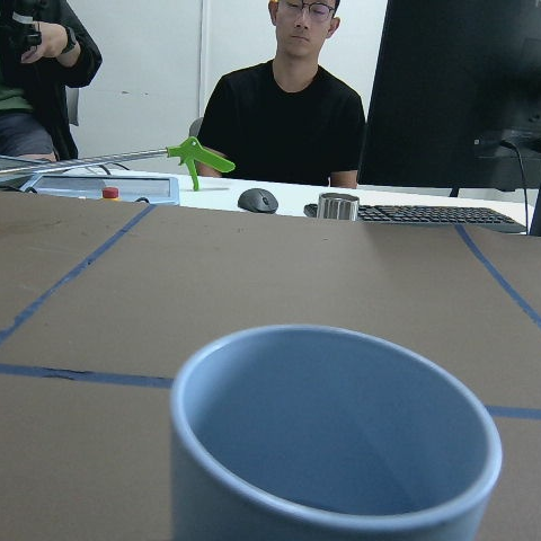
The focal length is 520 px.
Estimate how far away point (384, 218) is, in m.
1.04
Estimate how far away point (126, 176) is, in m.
1.16
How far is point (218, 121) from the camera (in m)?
1.52
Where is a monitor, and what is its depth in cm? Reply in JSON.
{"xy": [467, 70], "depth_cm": 70.9}
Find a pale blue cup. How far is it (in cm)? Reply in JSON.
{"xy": [316, 433], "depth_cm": 16.4}
